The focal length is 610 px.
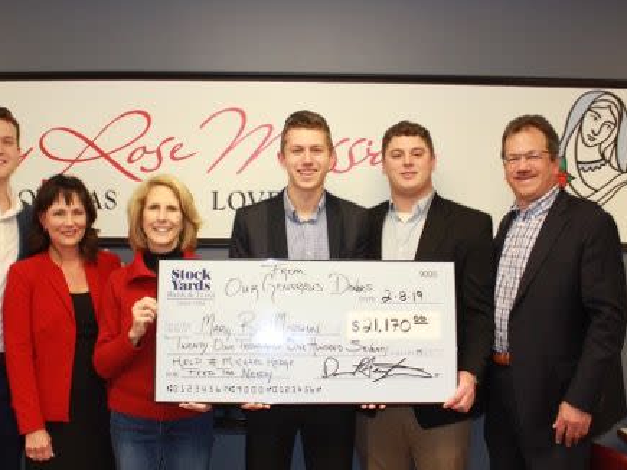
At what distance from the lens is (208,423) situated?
2.12 meters

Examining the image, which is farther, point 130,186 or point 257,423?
point 130,186

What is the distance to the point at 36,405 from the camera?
2.04 meters

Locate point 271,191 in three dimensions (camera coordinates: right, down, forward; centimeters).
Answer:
(-20, -21, 283)

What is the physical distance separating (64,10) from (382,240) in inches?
72.6

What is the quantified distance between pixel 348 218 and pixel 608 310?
0.92 meters

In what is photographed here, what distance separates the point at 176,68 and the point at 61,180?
898 millimetres

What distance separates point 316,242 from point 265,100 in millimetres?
908

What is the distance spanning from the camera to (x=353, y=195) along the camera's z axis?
9.39 feet

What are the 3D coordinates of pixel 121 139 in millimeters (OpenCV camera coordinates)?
(-889, -445, 2776)

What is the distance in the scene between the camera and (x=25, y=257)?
2.26 m

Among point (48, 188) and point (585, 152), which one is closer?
point (48, 188)

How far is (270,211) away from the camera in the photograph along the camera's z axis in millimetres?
2211

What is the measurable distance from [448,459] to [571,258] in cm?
82

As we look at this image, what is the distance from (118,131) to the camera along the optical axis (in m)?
2.77

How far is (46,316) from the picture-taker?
2.07 m

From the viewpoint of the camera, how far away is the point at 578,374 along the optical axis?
2.06 m

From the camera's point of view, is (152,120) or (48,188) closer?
(48,188)

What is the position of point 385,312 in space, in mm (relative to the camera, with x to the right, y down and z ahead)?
(240, 257, 2053)

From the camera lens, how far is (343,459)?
2.13m

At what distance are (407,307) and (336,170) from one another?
0.98 m
